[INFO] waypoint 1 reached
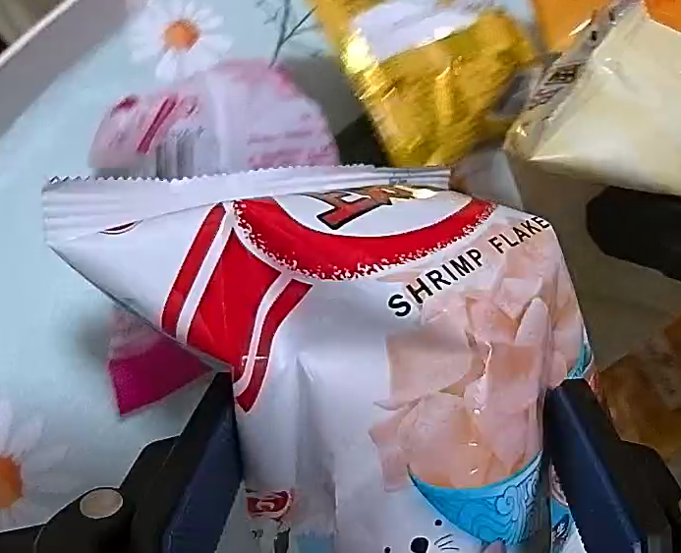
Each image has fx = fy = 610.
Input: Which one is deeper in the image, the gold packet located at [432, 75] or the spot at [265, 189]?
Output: the gold packet located at [432, 75]
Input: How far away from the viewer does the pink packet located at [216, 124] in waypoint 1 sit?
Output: 16.6 centimeters
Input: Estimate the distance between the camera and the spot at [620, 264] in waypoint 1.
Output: 14.1 centimeters
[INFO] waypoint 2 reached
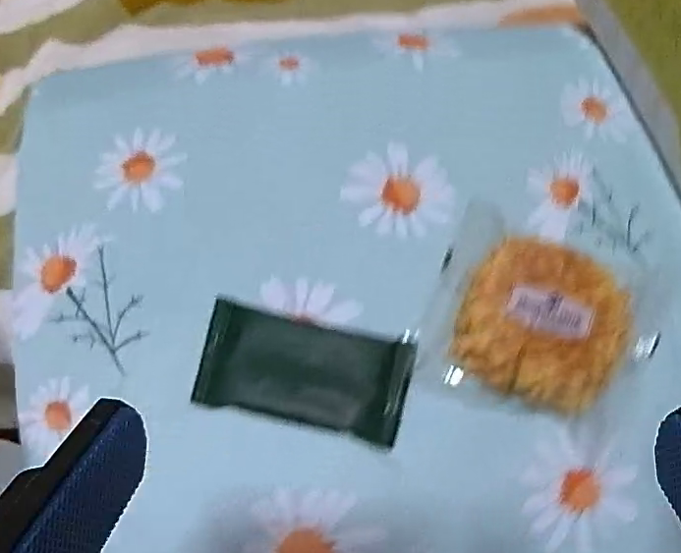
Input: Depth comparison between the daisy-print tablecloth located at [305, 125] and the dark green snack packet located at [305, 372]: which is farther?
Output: the daisy-print tablecloth
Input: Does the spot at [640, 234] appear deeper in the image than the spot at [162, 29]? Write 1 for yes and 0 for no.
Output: 0
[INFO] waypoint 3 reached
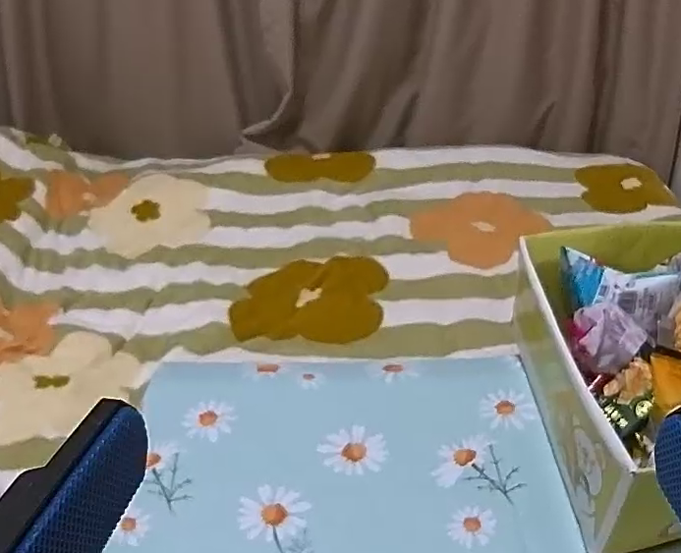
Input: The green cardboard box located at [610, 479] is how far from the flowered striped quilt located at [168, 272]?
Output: 93.2 centimeters
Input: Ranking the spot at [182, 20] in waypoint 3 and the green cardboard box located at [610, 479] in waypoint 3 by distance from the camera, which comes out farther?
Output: the spot at [182, 20] in waypoint 3
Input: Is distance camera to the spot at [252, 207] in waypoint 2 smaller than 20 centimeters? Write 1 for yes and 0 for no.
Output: 0
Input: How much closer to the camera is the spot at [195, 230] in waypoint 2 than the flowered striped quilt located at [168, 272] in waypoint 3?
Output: 82.6 centimeters
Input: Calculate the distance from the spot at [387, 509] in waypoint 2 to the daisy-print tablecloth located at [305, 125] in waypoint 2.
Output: 21.2 centimeters
